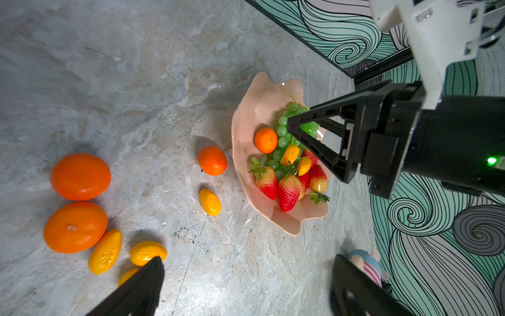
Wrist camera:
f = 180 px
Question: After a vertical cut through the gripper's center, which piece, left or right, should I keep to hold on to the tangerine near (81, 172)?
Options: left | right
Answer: left

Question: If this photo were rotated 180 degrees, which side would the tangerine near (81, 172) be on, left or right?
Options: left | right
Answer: right

